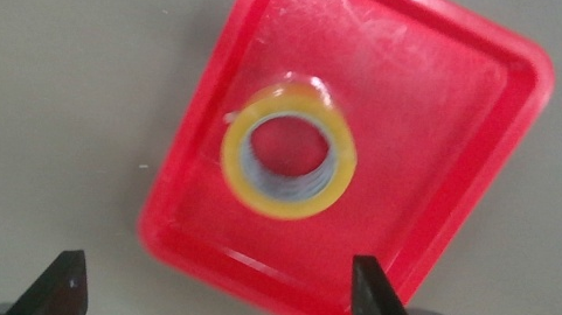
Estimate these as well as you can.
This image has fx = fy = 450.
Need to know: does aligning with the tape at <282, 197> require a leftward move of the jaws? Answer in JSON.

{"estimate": false}

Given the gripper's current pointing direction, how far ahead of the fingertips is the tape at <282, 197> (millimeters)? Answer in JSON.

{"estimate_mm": 231}

